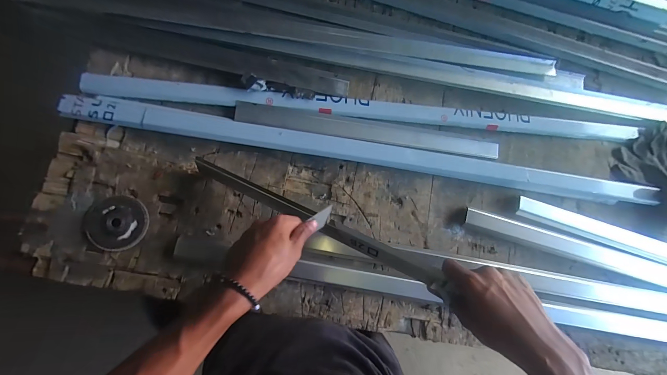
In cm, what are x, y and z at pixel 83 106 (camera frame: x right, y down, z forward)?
(-43.9, -14.3, 49.6)

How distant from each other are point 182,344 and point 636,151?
93.6 cm

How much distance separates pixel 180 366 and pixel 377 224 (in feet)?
1.240

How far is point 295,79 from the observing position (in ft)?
1.846

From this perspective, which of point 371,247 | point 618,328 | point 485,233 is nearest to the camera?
point 371,247

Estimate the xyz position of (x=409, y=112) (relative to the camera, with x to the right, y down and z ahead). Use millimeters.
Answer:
(158, -155, 585)

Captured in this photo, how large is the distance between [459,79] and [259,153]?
44.0 centimetres

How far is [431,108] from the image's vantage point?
0.591m

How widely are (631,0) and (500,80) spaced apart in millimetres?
358

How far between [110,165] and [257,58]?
0.331 metres

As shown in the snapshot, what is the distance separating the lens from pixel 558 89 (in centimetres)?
63.6

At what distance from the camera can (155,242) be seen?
0.501 meters

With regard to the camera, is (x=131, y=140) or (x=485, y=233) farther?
(x=485, y=233)

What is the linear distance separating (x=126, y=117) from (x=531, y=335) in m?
0.666

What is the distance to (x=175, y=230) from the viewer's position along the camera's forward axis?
50.9 cm

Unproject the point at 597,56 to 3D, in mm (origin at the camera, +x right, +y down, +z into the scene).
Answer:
(616, -305, 660)

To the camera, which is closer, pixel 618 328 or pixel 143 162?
pixel 143 162

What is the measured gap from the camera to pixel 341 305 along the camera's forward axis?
52.4 cm

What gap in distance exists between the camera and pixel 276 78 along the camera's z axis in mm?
552

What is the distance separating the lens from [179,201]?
51.8cm

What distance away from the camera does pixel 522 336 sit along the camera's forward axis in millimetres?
283

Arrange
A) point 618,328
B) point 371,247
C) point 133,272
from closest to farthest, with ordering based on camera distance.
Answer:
point 371,247 → point 133,272 → point 618,328
